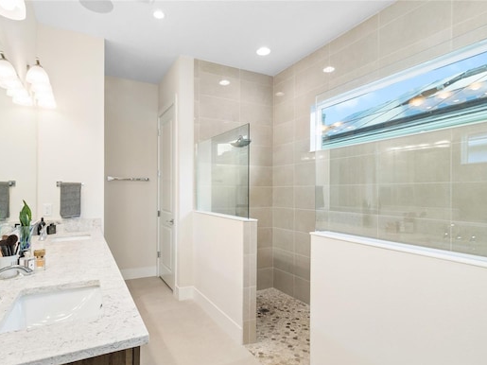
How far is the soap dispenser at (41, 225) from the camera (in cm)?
228.7
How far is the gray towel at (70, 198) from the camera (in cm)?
258.6
